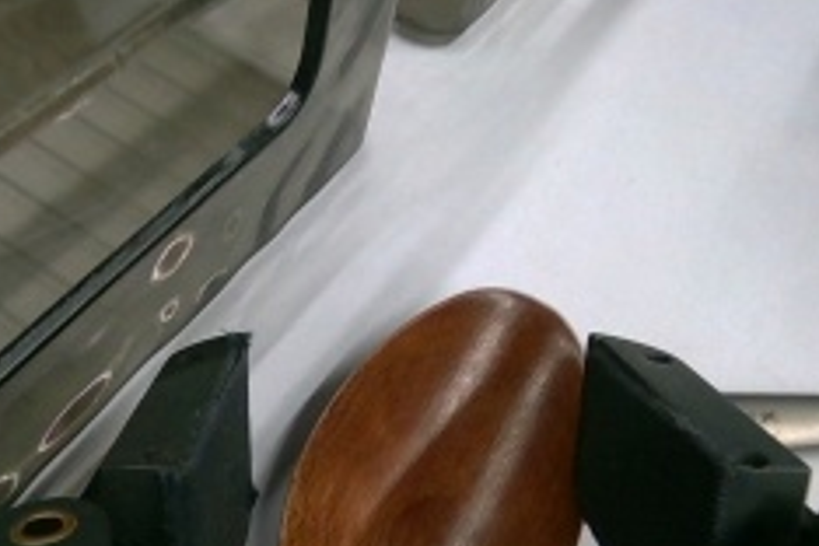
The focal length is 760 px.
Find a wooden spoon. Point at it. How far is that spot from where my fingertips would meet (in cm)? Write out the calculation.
Where the fingertips would meet: at (415, 397), depth ≈ 11.4 cm
Wooden spoon: at (442, 505), depth ≈ 8.9 cm
Forward = object depth − fingertip depth = 8.9 − 11.4 = -2.5 cm
Right of the fingertips ≈ 0.1 cm
Down from the fingertips ≈ 1.1 cm
Distance = √(forward² + right² + down²) = √((-2.5)² + 0.1² + 1.1²) = 2.7 cm
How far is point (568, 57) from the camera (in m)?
0.189
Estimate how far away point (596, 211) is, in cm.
16.3
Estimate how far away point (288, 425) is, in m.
0.126
